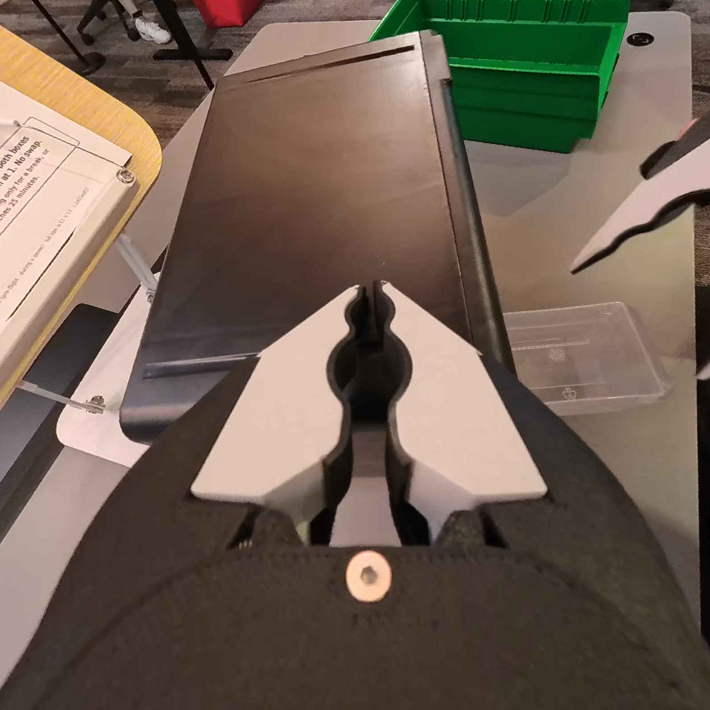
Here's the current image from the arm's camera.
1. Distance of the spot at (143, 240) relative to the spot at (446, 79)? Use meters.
0.479 m.
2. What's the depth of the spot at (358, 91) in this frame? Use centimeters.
20.9 cm.
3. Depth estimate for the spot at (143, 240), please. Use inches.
20.5 in.
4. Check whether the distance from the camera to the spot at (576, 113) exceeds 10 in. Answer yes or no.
Yes.
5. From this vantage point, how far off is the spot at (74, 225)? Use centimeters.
27.9 cm.
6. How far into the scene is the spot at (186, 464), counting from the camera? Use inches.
2.8 in.
